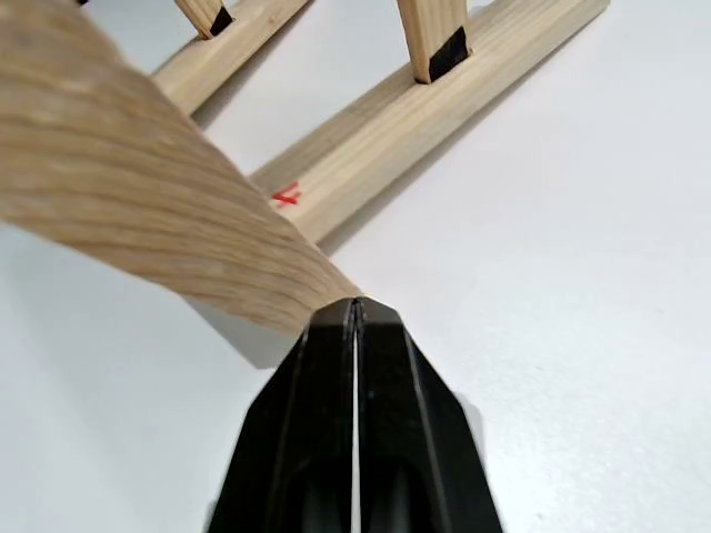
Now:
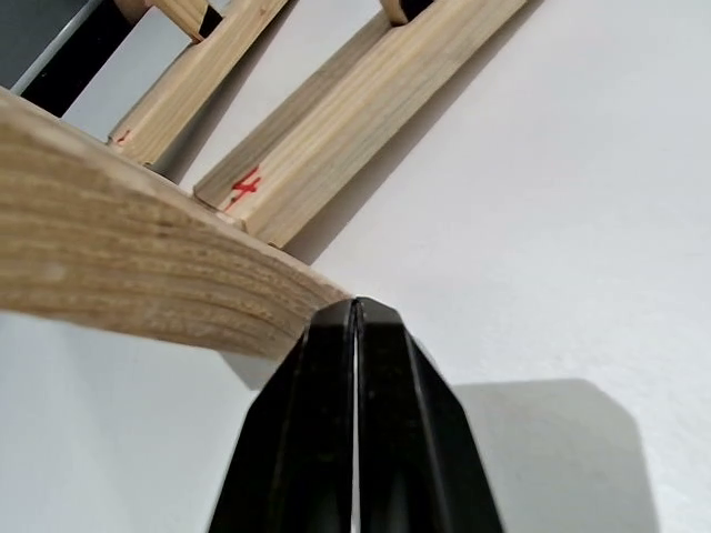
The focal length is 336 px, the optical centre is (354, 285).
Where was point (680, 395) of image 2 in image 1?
[621, 397]
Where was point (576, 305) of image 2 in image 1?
[552, 330]
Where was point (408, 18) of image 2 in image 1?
[431, 79]
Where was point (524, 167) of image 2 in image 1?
[514, 218]
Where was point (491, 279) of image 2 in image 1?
[489, 304]
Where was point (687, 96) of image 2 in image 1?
[633, 182]
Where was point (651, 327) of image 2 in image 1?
[602, 349]
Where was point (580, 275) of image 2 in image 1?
[555, 308]
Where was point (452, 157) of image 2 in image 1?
[457, 200]
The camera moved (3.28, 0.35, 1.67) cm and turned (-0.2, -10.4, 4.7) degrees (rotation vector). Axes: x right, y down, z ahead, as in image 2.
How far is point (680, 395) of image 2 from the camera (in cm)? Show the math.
In image 1: (621, 397)
Lens distortion: small
With the camera's turn undone = (621, 397) rotated by (0.2, 10.4, -4.7) degrees = (749, 388)
Shift in x = 749 - 680 = 69 px
Pixels from centre = 749 - 354 = 395 px
Depth = (focal length × move right - pixels from centre × move ahead) / shift = (336 × 3.28 - 395 × 1.67) / 69 = (1102.08 - 659.65) / 69 = 442.43 / 69 = 6.4 cm
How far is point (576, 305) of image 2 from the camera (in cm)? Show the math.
In image 1: (552, 330)
Lens distortion: small
With the camera's turn undone = (552, 330) rotated by (0.2, 10.4, -4.7) degrees = (649, 314)
Shift in x = 649 - 576 = 73 px
Pixels from centre = 649 - 354 = 295 px
Depth = (focal length × move right - pixels from centre × move ahead) / shift = (336 × 3.28 - 295 × 1.67) / 73 = (1102.08 - 492.65) / 73 = 609.43 / 73 = 8.3 cm
